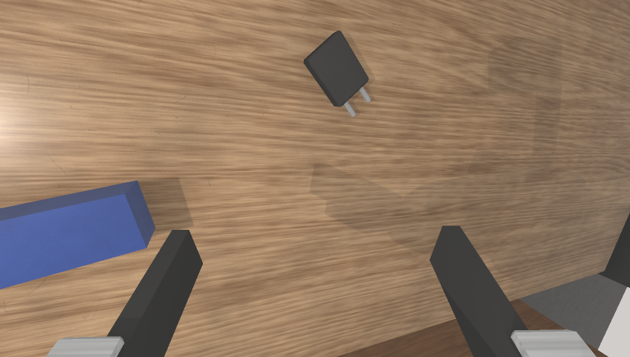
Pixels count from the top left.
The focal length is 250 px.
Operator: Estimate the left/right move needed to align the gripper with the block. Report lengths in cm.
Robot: Left by 14.6 cm.
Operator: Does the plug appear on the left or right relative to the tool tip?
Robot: Right.
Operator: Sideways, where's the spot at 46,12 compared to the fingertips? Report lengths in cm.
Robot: Left by 15.3 cm.
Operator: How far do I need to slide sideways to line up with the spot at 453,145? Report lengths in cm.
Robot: Right by 15.9 cm.
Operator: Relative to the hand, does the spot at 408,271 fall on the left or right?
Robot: Right.
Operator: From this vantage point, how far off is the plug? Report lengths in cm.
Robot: 20.3 cm.
